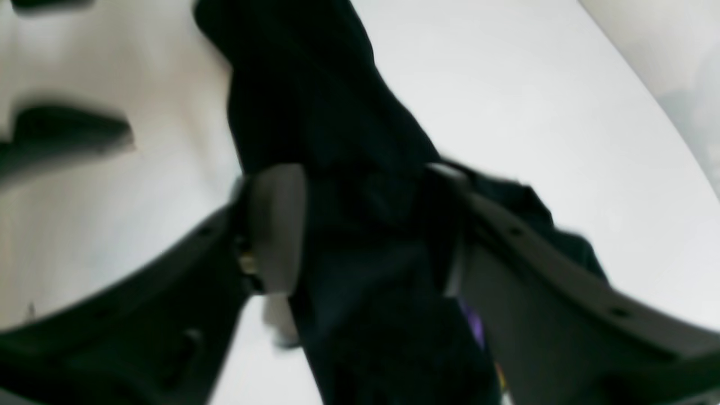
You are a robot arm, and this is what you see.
The t-shirt @ (360, 235) lies at a distance from point (82, 253) of about 18.0 cm.
The direct distance between point (139, 186) and point (308, 319) works out to 14.8 cm.
The t-shirt @ (360, 235) lies at roughly 22.8 cm from the camera.
Point (287, 305) sits 21.8 cm from the camera.
